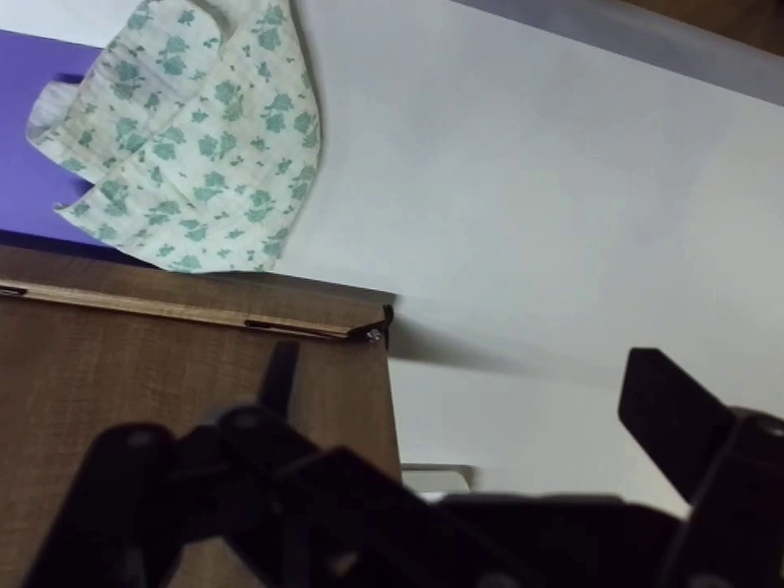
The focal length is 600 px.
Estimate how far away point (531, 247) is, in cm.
53.1
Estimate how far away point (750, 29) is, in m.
0.50
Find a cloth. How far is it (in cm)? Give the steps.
Location: (184, 127)
Edge pixels: (27, 136), (319, 136)
Apparent span = 319 − 27 = 292 px
Real span ≈ 19.3 cm
Distance = focal length × real span / apparent span = 600 × 19.3 / 292 = 39.7 cm
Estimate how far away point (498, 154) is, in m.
0.48
